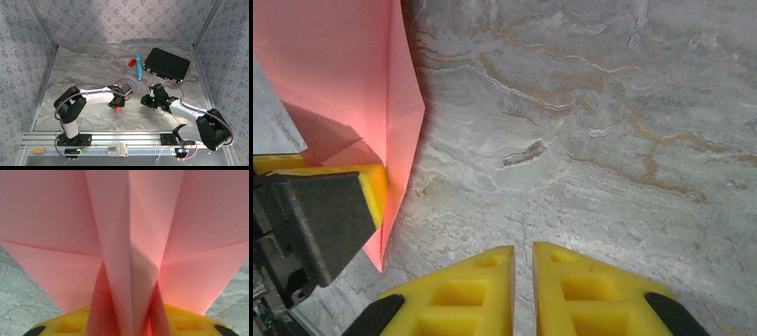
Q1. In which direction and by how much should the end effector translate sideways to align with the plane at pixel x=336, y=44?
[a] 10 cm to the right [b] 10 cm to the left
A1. b

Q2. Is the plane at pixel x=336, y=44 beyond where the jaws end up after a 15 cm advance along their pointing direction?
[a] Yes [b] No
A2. b

